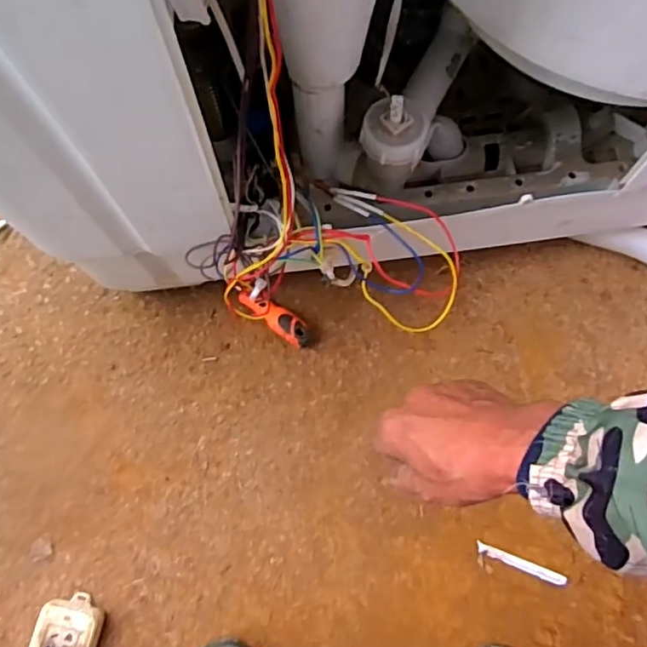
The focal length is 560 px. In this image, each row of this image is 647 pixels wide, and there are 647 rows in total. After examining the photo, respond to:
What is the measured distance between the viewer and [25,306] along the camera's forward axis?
0.654 m

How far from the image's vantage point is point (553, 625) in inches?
22.22

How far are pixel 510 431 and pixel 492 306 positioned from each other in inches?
13.72

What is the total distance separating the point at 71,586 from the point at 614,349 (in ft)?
2.143

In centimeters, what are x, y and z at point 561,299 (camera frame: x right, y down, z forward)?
(27.3, -2.4, 66.2)

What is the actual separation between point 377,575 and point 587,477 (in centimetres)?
37.9

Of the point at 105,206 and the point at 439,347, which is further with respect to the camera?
the point at 439,347

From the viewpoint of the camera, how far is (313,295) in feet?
2.149

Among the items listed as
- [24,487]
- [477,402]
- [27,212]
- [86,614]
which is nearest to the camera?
[477,402]

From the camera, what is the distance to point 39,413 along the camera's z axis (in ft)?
2.071

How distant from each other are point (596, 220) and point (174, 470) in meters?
0.517

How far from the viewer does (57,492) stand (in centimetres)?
60.3

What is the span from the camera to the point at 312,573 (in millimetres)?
579

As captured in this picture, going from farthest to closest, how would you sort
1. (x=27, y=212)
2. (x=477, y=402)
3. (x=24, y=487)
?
(x=24, y=487), (x=27, y=212), (x=477, y=402)

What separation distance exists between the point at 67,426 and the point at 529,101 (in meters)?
0.629

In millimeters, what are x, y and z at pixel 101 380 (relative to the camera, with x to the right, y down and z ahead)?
(-254, 68, 632)

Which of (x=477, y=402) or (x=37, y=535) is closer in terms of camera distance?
(x=477, y=402)

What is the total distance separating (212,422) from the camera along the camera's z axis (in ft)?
2.027

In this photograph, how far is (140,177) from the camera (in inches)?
14.98

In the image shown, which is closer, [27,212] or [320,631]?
[27,212]

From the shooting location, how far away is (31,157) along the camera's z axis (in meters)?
0.351

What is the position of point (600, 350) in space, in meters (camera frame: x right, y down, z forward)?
(0.314, 0.034, 0.650)

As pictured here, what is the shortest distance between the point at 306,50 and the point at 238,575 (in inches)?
19.39
